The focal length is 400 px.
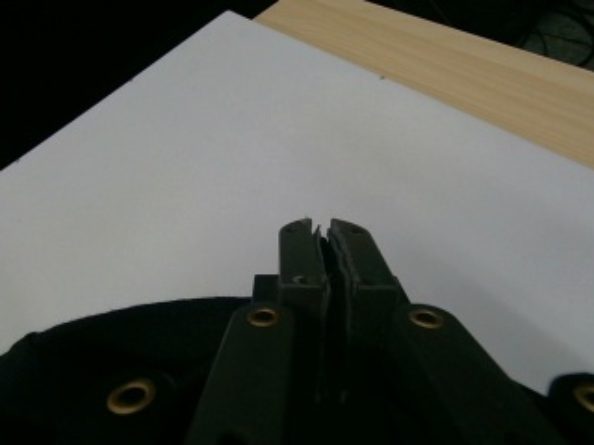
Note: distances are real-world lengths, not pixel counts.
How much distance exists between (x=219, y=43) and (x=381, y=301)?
0.362 metres

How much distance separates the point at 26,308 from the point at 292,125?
217mm

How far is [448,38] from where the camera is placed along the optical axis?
0.340m

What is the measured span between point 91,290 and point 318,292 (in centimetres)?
21.8

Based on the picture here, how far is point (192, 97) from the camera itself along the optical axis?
339 millimetres

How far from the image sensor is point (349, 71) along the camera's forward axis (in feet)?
1.015

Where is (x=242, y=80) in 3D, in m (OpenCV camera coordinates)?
(-0.046, -0.119, 0.335)

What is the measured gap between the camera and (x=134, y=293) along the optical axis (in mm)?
241

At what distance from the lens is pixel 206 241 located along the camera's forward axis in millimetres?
251

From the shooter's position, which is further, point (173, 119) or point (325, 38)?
point (325, 38)

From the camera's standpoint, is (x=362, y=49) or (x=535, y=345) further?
(x=362, y=49)

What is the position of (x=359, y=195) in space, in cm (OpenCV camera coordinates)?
(3.7, -1.6, 24.4)

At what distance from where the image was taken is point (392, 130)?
26.7 cm

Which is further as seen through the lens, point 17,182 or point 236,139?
point 17,182

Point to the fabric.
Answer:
(73, 369)

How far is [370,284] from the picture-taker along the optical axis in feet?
0.257

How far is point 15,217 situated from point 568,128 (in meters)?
0.402

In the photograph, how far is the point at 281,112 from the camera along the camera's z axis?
0.302m

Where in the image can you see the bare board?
(212, 158)
